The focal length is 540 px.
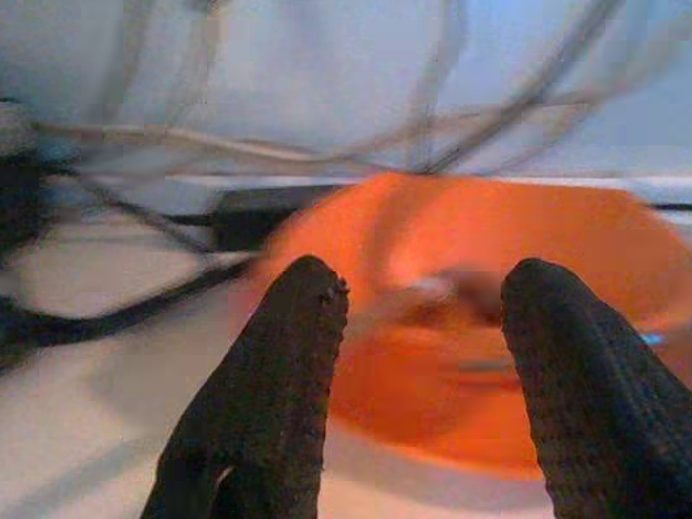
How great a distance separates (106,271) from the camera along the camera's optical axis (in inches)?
14.74

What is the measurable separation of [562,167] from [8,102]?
42.4cm

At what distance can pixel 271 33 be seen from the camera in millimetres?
396

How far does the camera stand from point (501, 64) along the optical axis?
383 millimetres

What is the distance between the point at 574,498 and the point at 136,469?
19.0 cm

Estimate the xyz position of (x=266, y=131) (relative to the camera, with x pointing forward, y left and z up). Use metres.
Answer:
(0.431, 0.064, 0.103)

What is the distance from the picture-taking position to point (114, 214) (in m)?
0.45

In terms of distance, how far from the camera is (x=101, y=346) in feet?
0.96

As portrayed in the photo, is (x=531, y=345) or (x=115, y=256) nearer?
(x=531, y=345)

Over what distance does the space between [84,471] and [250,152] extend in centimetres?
27.7

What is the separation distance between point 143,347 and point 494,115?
0.962 feet

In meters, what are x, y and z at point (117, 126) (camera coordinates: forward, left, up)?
(0.441, 0.187, 0.109)

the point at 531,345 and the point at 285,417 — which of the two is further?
the point at 531,345

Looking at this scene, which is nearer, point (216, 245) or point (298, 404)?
point (298, 404)

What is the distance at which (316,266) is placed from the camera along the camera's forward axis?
0.323 ft

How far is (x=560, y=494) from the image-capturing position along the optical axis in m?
0.07

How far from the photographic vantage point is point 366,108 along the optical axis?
41.3cm

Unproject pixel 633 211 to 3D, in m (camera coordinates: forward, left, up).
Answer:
(0.280, -0.158, 0.026)

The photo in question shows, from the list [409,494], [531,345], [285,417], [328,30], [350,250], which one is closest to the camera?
[285,417]

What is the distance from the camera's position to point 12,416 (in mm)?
247

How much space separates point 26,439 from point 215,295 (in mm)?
130

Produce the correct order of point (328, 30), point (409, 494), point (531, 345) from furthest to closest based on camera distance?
point (328, 30)
point (409, 494)
point (531, 345)

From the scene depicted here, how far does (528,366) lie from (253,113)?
1.246 ft
